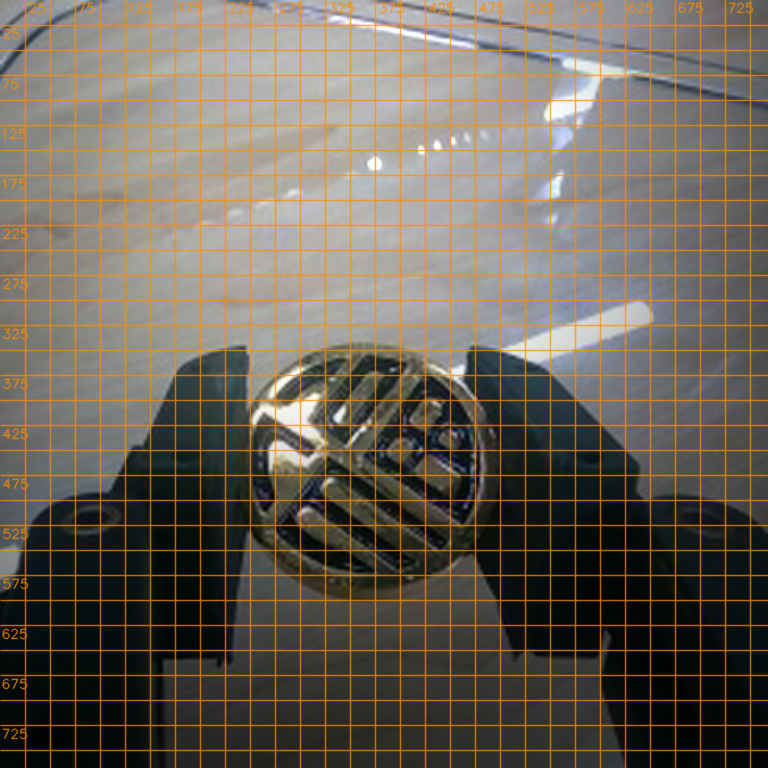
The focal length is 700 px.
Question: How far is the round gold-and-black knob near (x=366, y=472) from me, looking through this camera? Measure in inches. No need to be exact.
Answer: 4in

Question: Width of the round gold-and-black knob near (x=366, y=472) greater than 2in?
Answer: no

